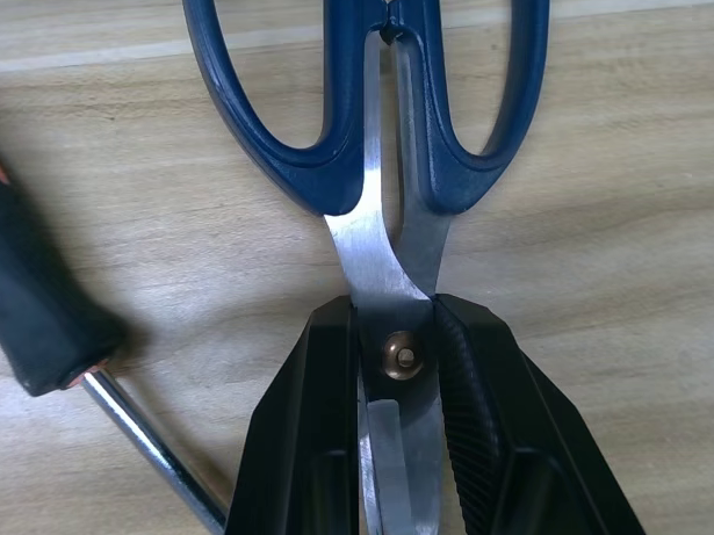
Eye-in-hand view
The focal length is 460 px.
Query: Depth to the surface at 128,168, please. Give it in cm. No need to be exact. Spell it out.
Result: eleven centimetres
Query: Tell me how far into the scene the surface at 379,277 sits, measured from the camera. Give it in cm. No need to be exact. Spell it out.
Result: nine centimetres
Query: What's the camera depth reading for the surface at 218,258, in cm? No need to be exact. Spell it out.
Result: eleven centimetres
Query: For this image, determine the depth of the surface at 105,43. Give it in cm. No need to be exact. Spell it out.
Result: eleven centimetres
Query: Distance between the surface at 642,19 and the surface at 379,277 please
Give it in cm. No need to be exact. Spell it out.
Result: ten centimetres
